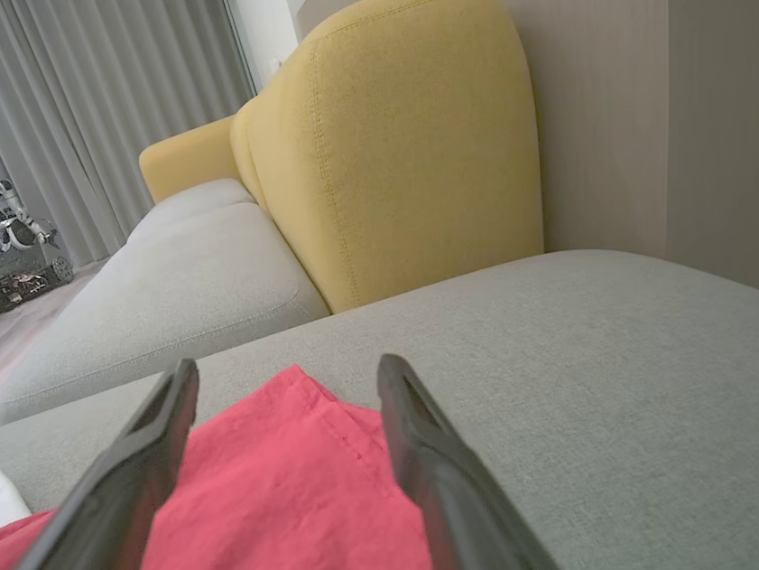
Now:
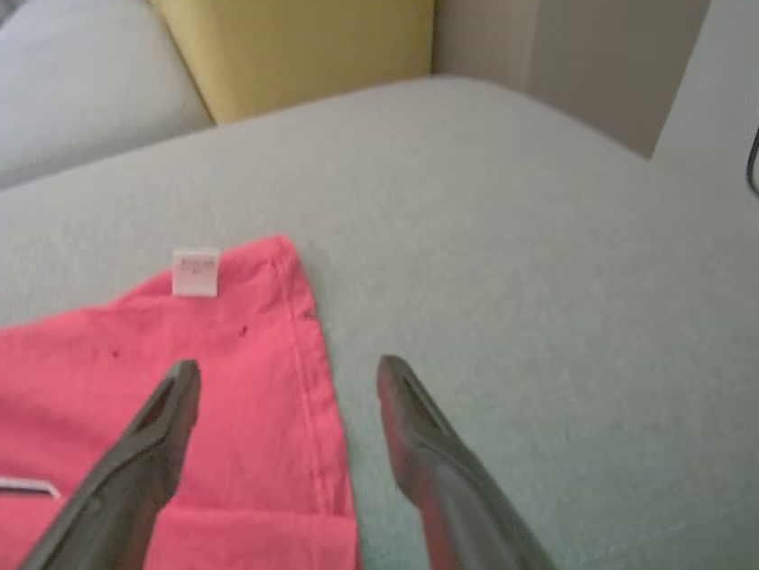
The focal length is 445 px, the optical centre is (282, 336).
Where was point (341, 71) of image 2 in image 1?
[454, 254]
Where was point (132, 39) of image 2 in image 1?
[247, 235]
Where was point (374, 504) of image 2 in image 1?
out of view
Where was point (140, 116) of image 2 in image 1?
[260, 303]
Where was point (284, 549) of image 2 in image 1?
out of view
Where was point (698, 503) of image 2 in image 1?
out of view
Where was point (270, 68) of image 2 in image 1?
[385, 257]
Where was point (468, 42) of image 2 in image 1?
[586, 218]
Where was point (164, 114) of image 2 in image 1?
[282, 300]
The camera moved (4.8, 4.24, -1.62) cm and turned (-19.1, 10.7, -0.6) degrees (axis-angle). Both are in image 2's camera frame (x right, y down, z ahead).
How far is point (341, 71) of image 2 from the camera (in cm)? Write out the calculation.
Same point in image 1: (454, 254)
Lens distortion: small
Without the rotation = (454, 254) rotated by (19.1, -10.7, 0.6) degrees = (380, 95)
Disparity in x = 380 - 341 = 39 px
Pixels from centre = 380 - 282 = 98 px
Depth = (focal length × move right - pixels from centre × move ahead) / disparity = (445 × 4.8 - 98 × (-1.62)) / 39 = (2136 - (-158.76)) / 39 = 2294.76 / 39 = 58.8 cm
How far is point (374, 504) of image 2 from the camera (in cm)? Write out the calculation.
Same point in image 1: out of view, so can't triangulate
Depth ≈ 19.2 cm
